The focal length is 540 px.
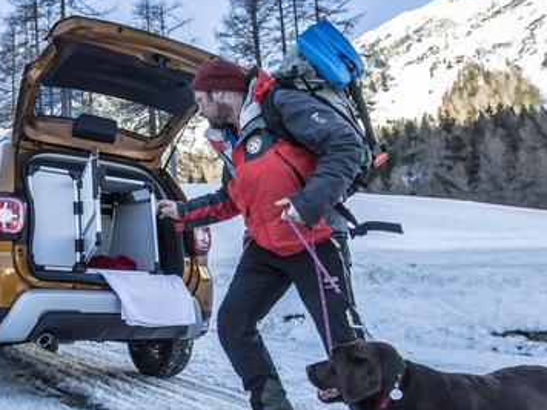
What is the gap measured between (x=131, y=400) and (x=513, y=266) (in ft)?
18.5

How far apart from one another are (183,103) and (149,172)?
0.59 meters

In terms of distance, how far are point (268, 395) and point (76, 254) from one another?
205cm

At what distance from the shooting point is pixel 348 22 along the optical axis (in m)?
24.0

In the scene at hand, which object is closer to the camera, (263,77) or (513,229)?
(263,77)

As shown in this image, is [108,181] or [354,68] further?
[108,181]

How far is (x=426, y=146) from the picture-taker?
211ft

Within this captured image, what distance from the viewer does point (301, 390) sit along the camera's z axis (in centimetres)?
381

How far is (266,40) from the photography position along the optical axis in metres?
23.9

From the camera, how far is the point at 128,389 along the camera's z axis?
11.6 ft

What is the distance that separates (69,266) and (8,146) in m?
0.96

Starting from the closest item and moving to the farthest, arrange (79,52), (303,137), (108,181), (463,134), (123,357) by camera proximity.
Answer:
(303,137), (79,52), (108,181), (123,357), (463,134)

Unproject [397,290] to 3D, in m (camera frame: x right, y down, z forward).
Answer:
(1.68, 1.21, 7.75)

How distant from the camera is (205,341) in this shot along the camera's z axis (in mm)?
6122

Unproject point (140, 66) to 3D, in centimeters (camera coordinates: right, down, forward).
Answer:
(-92, -95, 371)

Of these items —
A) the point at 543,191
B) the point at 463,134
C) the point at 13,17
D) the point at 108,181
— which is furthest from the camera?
the point at 463,134

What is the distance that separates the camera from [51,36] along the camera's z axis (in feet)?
10.4

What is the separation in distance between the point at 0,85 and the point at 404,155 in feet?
182

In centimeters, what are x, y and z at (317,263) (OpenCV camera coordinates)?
(17, 24, 227)

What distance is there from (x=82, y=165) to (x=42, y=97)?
56cm

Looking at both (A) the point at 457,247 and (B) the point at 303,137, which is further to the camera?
(A) the point at 457,247

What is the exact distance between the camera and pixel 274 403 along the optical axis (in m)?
2.42

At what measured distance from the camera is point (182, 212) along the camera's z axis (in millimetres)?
2885
